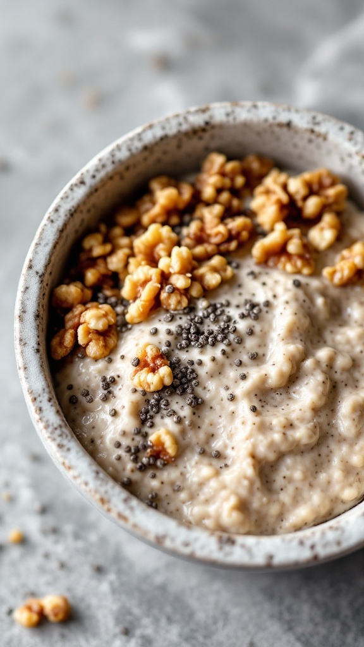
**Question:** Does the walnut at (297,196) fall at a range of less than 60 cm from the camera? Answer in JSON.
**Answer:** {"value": true}

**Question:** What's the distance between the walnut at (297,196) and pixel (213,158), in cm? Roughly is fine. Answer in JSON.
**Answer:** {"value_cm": 3}

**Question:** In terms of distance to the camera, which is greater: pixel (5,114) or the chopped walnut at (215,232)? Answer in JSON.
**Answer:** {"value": "pixel (5,114)"}

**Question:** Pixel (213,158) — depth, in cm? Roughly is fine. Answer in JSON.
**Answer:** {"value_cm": 32}

